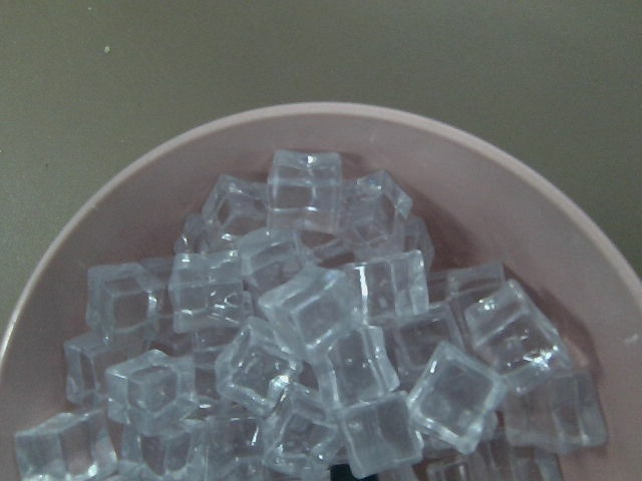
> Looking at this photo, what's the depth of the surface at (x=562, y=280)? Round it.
0.14 m.
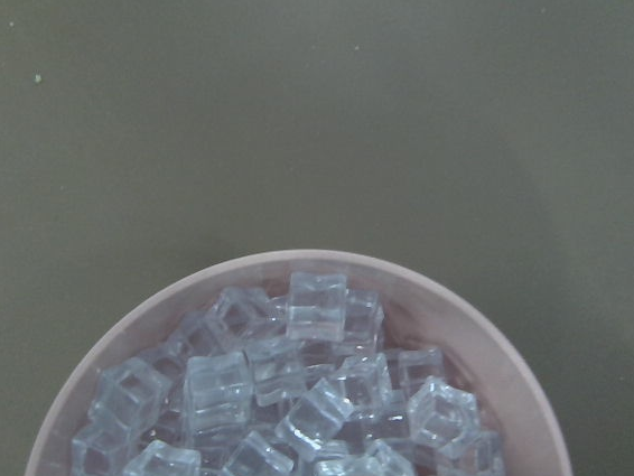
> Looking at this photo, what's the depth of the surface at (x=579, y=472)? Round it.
0.29 m.
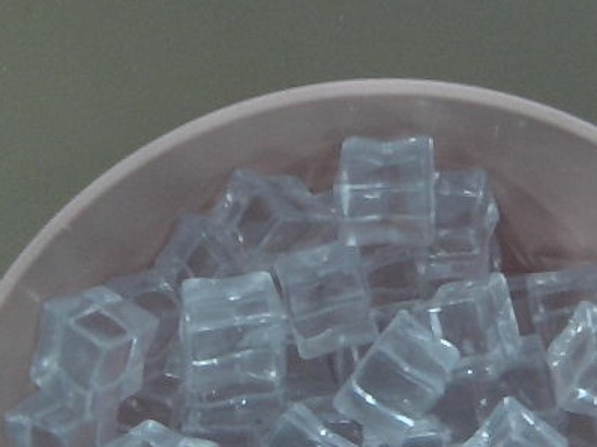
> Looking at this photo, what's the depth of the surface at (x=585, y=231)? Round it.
0.18 m.
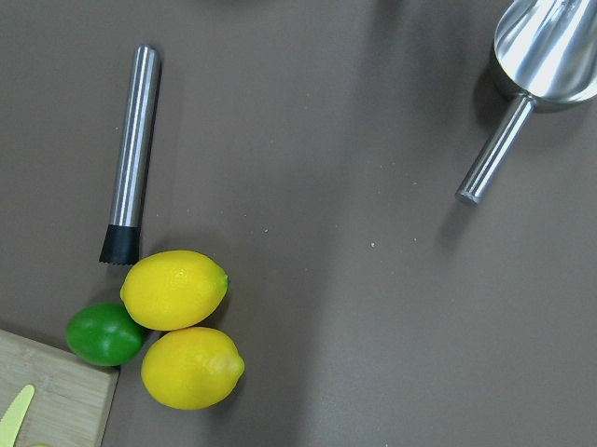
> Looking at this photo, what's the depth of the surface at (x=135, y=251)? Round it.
0.40 m.
